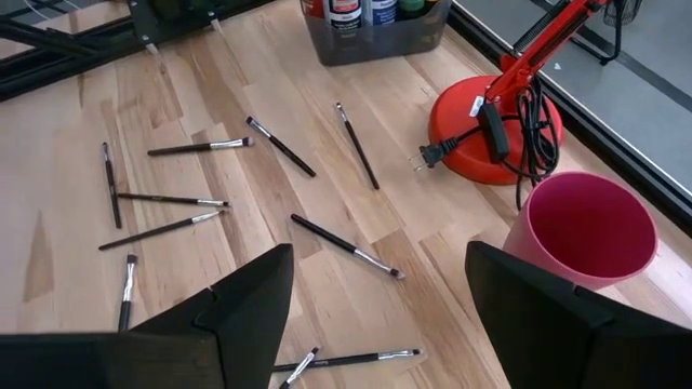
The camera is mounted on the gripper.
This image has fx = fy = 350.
[request] How far forward must the end effector still travel before its fingertips draw level with the cup at 582,233 in metres? Reply in plain English.
[reply] Roughly 0.146 m.
[request] Which way, and how far, should the hand shift sideways to be centered on the cup at 582,233 in metres? Reply in plain English.
[reply] Should be 0.166 m right.
